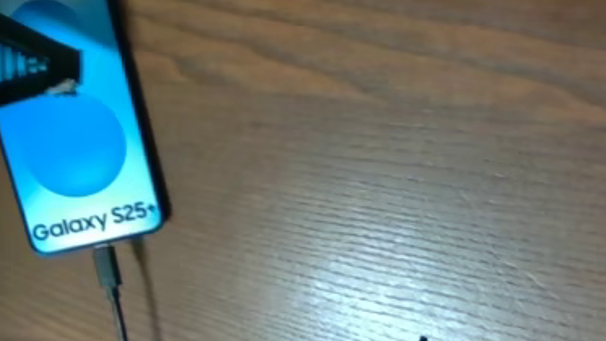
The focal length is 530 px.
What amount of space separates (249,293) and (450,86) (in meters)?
0.143

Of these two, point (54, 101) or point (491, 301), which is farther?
point (54, 101)

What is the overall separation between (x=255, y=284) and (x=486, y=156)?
0.426 ft

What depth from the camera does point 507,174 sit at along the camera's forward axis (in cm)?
21.4

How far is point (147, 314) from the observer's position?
306 millimetres

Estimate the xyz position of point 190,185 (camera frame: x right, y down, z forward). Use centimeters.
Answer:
(-5.9, 0.8, 27.6)

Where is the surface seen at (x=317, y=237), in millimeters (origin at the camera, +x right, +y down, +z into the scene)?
(7, 33, 252)

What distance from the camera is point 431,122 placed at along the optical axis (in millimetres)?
222

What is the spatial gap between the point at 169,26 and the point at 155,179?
0.078 m

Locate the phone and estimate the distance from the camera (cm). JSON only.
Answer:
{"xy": [82, 133], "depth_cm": 26.9}

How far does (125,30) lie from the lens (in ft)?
0.904

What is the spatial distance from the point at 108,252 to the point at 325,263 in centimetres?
12.4

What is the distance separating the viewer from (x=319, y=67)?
0.237m

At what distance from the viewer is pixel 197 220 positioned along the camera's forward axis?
0.279 m

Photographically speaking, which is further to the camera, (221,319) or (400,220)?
(221,319)

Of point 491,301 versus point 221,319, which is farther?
point 221,319

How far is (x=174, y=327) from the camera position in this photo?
299 mm

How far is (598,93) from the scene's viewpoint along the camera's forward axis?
0.198 m
